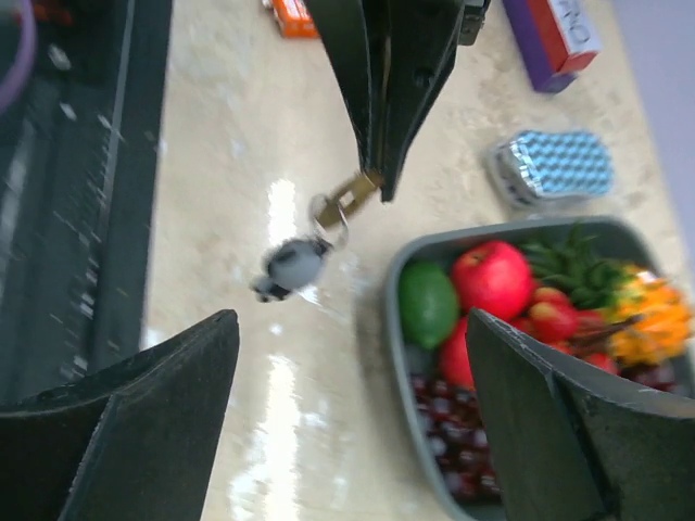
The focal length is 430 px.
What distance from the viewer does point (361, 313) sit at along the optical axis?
416 millimetres

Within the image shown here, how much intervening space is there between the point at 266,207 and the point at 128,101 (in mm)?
163

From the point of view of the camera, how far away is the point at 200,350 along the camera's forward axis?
0.112 m

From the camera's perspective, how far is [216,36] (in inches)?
17.78

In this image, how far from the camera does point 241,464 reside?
1.126 feet

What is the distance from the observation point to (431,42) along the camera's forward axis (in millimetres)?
146

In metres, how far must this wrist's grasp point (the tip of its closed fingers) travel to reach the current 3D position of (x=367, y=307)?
0.271

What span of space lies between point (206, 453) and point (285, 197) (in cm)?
33.1

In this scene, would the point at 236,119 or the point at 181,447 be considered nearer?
the point at 181,447

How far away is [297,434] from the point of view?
364mm

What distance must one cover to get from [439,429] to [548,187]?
0.963 ft

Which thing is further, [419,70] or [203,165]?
[203,165]

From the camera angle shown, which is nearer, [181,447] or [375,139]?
[181,447]

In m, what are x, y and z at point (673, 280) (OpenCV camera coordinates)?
(0.440, 0.019, 0.584)

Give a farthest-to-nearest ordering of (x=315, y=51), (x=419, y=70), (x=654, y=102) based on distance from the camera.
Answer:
(x=654, y=102) > (x=315, y=51) > (x=419, y=70)

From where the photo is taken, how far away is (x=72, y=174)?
35.9 cm

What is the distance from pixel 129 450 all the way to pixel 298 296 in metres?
0.322

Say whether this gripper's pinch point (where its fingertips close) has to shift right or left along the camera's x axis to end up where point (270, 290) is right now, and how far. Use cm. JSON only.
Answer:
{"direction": "left", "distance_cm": 4.2}

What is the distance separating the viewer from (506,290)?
392 millimetres

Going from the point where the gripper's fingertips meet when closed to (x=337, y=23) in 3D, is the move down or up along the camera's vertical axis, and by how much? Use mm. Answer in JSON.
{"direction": "up", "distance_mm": 101}

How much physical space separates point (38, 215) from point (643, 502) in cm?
41.6

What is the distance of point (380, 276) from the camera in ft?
1.424

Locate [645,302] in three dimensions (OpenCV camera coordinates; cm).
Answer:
(28.6, 3.5, 41.7)

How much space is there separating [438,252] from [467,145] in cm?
18.3

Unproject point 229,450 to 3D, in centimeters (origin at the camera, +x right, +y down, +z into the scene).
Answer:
(-10.2, 14.9, 34.3)

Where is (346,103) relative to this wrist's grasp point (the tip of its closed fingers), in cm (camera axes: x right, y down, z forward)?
(-0.2, -8.6, 2.9)

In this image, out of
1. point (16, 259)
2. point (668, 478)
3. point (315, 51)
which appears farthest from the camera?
point (315, 51)
